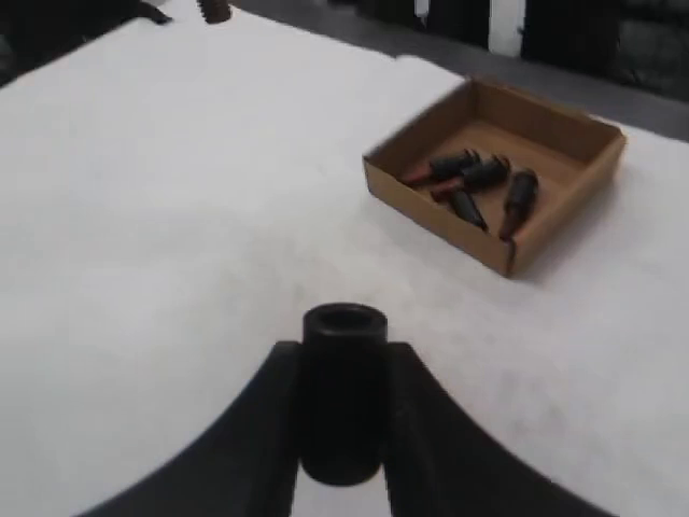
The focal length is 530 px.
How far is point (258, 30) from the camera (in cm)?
71.7
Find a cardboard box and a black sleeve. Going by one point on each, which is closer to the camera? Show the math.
Cardboard box: at (436, 219), depth ≈ 41.6 cm
Black sleeve: at (342, 404), depth ≈ 10.5 cm
Depths: 10.5 < 41.6
Answer: black sleeve
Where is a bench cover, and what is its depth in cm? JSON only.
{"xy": [163, 238], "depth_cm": 46.4}
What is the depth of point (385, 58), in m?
0.624
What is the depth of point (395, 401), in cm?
9.7
